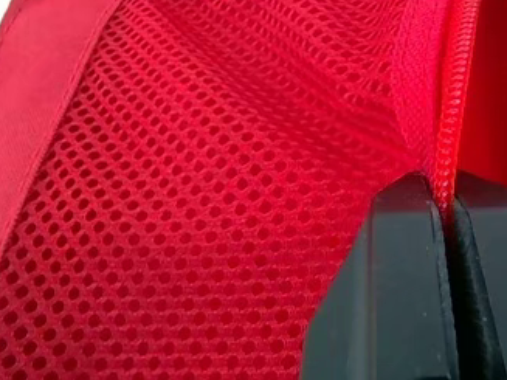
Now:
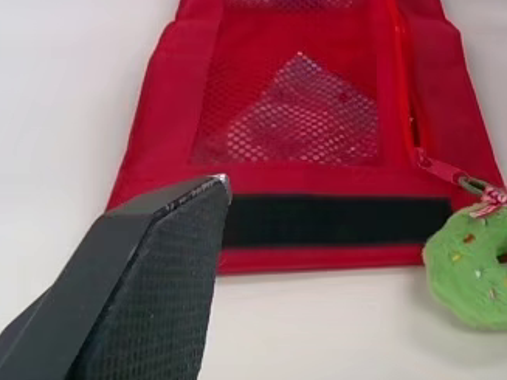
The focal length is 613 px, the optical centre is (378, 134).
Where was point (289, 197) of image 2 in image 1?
out of view
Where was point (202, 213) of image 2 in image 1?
on the gripper
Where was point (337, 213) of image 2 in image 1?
out of view
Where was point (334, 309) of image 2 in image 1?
out of view
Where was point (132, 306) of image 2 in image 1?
on the gripper
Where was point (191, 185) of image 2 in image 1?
on the gripper
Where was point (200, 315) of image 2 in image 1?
on the gripper
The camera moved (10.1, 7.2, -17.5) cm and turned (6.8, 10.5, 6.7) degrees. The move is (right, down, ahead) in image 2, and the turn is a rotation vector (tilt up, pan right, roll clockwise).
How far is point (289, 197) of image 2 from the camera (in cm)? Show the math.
Same point in image 1: out of view, so can't triangulate
Depth ≈ 26.3 cm
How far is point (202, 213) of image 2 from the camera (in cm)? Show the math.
Same point in image 1: it moves with the camera, so can't triangulate
Depth ≈ 9.0 cm
